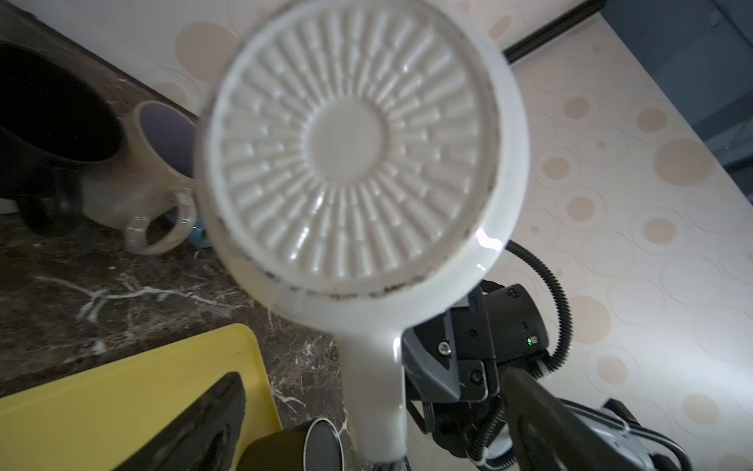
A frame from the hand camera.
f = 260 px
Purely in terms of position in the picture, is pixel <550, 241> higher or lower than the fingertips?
higher
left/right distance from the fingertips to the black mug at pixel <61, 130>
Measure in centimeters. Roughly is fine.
27 centimeters left
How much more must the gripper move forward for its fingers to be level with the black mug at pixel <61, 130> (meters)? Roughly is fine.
0.19 meters
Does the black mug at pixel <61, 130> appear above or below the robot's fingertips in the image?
above
